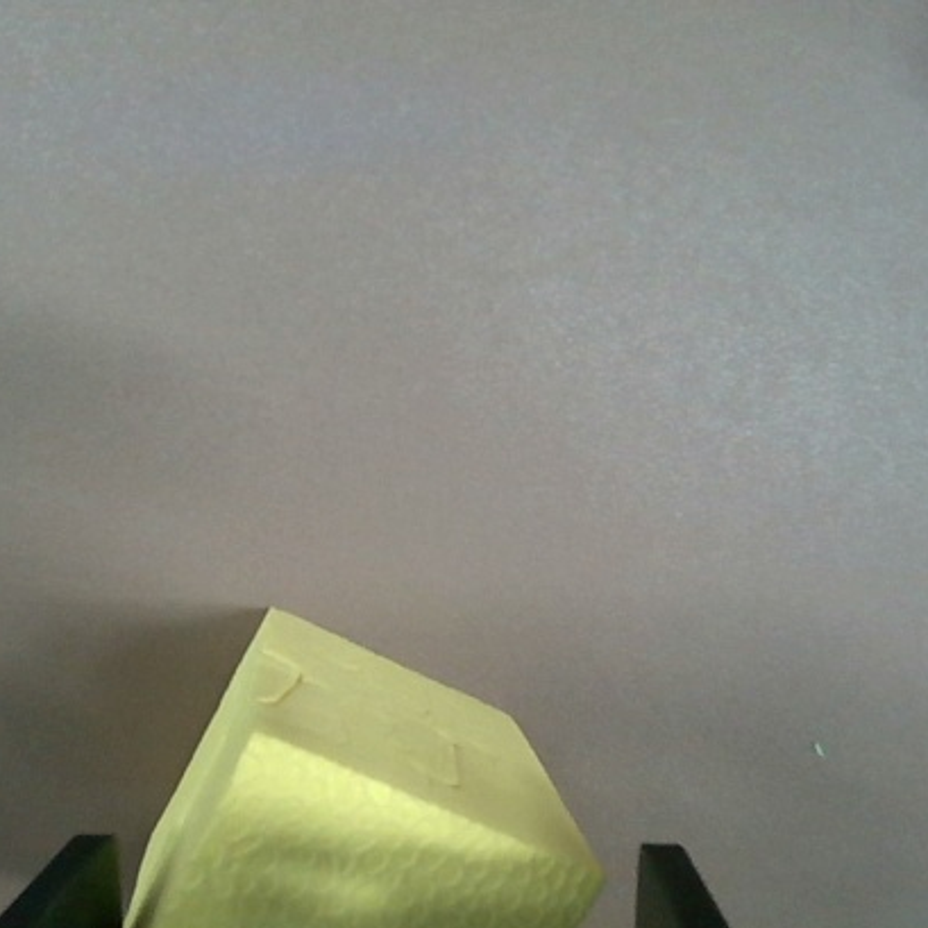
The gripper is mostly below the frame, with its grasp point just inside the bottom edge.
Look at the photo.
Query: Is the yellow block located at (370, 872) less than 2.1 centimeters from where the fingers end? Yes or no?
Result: no
